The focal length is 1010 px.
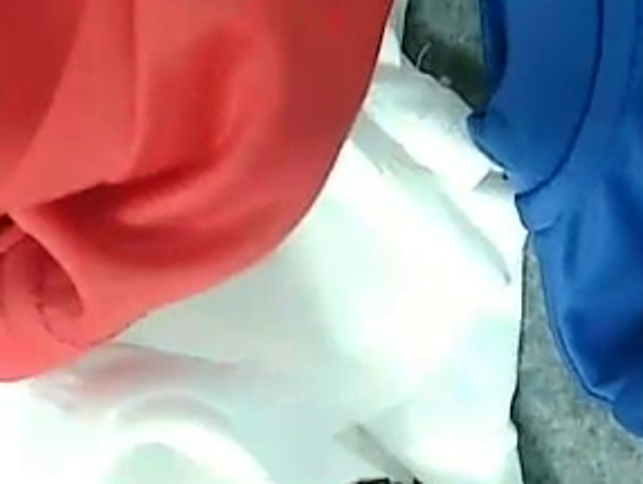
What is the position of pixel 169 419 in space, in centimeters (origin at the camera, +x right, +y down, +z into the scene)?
(-2.1, 2.5, 14.7)

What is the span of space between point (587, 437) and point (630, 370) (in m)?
0.028

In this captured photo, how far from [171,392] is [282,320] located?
0.121ft

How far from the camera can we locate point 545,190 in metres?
0.195

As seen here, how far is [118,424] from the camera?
0.464 feet

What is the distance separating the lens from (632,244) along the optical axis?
199mm

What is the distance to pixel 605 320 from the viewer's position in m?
0.206

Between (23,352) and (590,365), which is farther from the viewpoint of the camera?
(590,365)

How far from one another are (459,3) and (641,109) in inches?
1.89

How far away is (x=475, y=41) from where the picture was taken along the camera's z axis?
0.215 m

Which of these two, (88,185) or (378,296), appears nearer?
(88,185)

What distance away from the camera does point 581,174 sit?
0.626 ft

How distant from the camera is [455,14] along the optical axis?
21.5 cm

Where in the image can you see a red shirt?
(32, 43)

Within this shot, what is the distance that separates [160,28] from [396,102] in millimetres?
87

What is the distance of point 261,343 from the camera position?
179 millimetres

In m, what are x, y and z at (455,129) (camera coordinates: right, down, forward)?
(0.027, -0.022, 0.202)

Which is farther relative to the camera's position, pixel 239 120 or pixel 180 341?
pixel 180 341

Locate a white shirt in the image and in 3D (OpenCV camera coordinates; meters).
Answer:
[277,404], at (-0.008, 0.028, 0.177)
